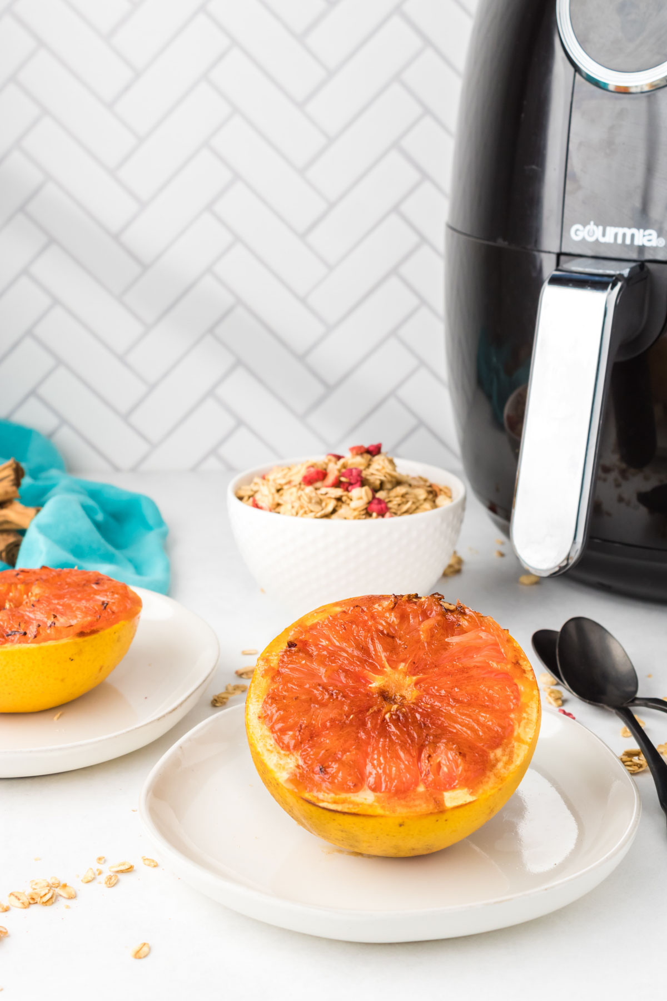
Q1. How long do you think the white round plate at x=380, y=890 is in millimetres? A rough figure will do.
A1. 174 millimetres

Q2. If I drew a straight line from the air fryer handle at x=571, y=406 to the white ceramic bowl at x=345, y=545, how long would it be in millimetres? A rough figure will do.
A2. 170 millimetres

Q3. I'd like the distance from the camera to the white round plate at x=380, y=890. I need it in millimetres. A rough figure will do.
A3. 494 millimetres

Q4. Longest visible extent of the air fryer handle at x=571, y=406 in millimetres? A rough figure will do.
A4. 133 millimetres

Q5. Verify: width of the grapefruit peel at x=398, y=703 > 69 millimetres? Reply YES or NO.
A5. YES

